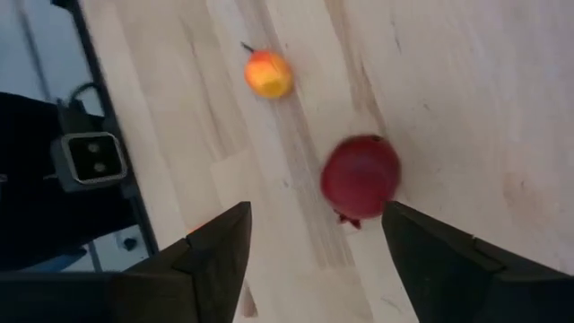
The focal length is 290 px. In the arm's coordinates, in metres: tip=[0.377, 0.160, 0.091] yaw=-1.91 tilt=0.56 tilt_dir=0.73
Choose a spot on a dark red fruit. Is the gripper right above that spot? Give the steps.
Dark red fruit: at (361, 170)
Where the gripper would land: (351, 191)
Error right in the picture ≈ 0.005 m
Error up in the picture ≈ 0.011 m
Picture right, in the arm's axes = (cos(yaw), sin(yaw)) = (cos(-1.91), sin(-1.91)) = (-0.333, -0.943)
Picture up, in the arm's axes = (-sin(yaw), cos(yaw)) = (0.943, -0.333)
Move = error right * picture right + error up * picture up = 0.005 * (-0.333, -0.943) + 0.011 * (0.943, -0.333) = (0.009, -0.008) m
Goal = tip + move = (0.377, 0.160) + (0.009, -0.008) = (0.386, 0.152) m
Length of the move = sqrt(0.009^2 + (-0.008)^2) = 0.012 m
Lined up (within 0.02 m)? 0.012 < 0.02, so yes
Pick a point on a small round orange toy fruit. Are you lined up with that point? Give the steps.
Small round orange toy fruit: at (267, 71)
Where the gripper would land: (351, 191)
Error right in the picture ≈ -0.057 m
Error up in the picture ≈ 0.068 m
Picture right, in the arm's axes = (cos(yaw), sin(yaw)) = (cos(-1.91), sin(-1.91)) = (-0.333, -0.943)
Picture up, in the arm's axes = (-sin(yaw), cos(yaw)) = (0.943, -0.333)
Move = error right * picture right + error up * picture up = -0.057 * (-0.333, -0.943) + 0.068 * (0.943, -0.333) = (0.083, 0.031) m
Goal = tip + move = (0.377, 0.160) + (0.083, 0.031) = (0.460, 0.191) m
Length of the move = sqrt(0.083^2 + 0.031^2) = 0.089 m
Lined up (within 0.02 m)? 0.089 >= 0.02, so no
